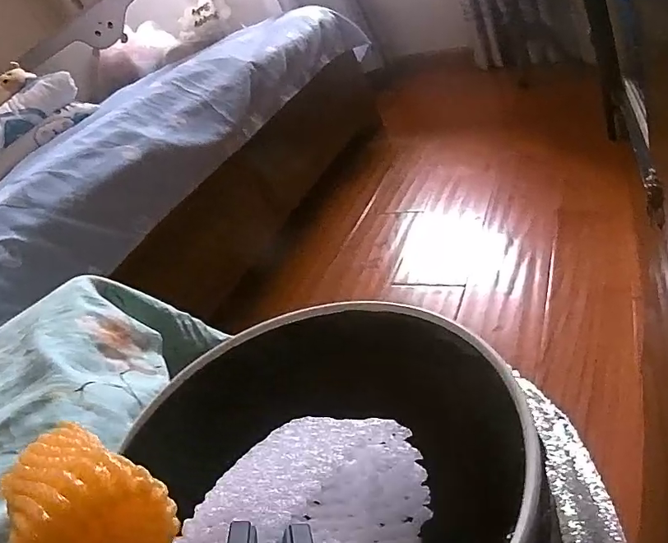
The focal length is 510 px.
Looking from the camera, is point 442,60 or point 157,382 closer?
point 157,382

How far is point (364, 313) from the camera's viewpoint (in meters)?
0.26

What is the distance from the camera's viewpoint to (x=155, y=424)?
250 mm

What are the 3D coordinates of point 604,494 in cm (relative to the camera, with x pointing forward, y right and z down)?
(35.8, 23.7, 16.9)

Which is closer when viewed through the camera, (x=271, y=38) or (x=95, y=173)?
(x=95, y=173)

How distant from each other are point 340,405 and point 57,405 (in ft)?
0.55

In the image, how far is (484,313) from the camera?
917 millimetres

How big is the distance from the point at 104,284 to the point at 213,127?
2.388ft

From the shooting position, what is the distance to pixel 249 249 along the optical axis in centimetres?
122.0

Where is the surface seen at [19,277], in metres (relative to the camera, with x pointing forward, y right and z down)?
(0.672, -0.473, -0.015)

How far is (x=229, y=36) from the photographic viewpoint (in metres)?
1.68

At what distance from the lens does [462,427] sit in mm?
228

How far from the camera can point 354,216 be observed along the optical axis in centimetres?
137.1

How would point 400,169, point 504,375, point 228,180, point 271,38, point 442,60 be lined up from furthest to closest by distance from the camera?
point 442,60, point 400,169, point 271,38, point 228,180, point 504,375

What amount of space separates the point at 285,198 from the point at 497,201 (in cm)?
54.4

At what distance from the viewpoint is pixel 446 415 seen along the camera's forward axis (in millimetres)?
239

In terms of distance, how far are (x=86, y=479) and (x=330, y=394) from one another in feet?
0.54
